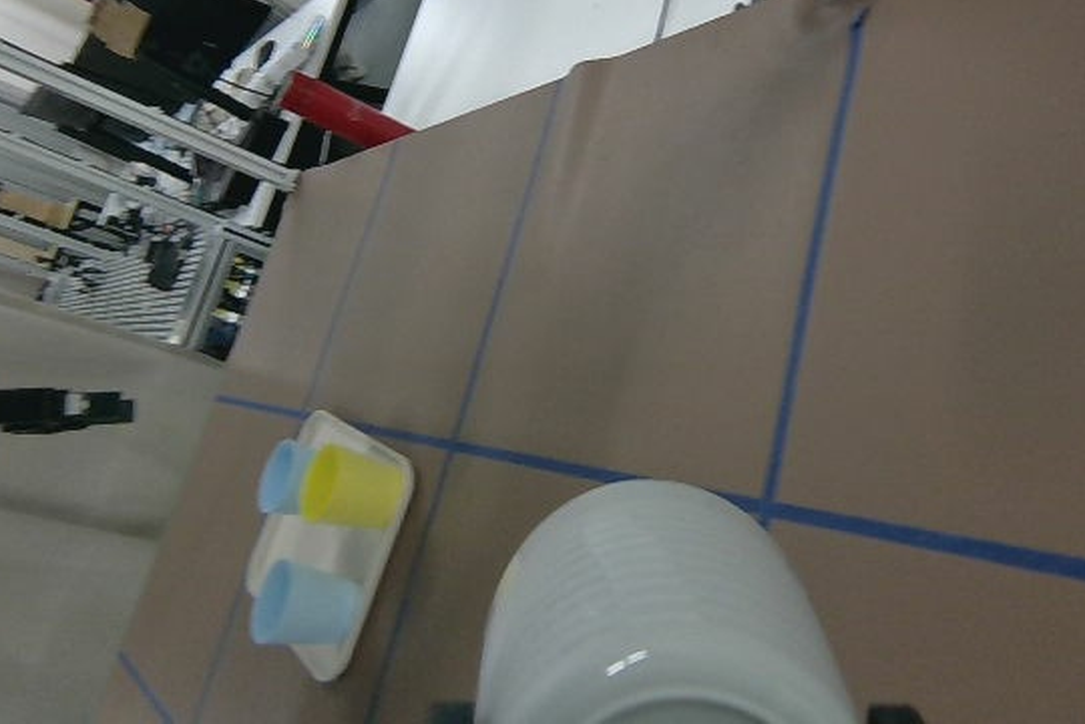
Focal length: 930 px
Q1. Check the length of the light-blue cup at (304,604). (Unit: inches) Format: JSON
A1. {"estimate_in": 3.7}

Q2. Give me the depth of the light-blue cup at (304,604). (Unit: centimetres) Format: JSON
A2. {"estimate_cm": 85.2}

